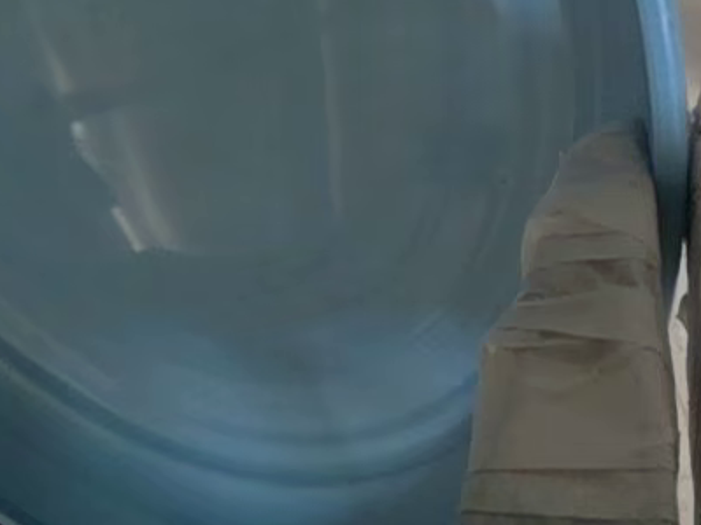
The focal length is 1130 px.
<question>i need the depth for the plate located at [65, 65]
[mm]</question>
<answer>I'd estimate 220 mm.</answer>
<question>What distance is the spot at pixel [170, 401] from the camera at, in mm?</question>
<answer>The depth is 233 mm.</answer>
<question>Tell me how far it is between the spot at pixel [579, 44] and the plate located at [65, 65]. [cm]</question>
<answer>Around 10.4 cm, point to point.</answer>
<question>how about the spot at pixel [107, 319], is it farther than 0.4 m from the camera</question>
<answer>no</answer>
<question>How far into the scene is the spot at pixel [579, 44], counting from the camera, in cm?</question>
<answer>Around 15.8 cm.</answer>
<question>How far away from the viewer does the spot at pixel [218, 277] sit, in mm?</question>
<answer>It's 223 mm away.</answer>
